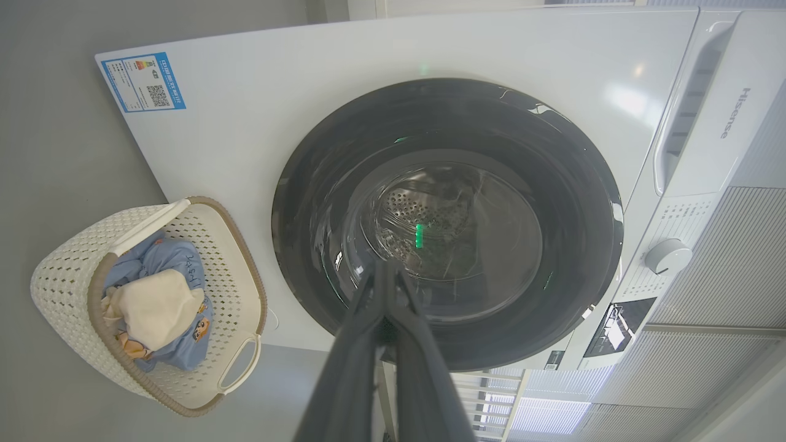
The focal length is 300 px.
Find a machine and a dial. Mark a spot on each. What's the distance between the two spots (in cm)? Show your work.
Machine: at (245, 110), depth: about 36.4 cm
Dial: at (669, 255), depth: about 38.9 cm
Offset across the image: about 57.7 cm
Depth offset = 38.9 - 36.4 = 2.5 cm
Total distance = sqrt(offset across the image^2 + depth offset^2) = sqrt(57.7^2 + 2.5^2) = 57.8 cm
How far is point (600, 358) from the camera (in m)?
0.550
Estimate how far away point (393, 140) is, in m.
0.344
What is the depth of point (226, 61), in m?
0.336
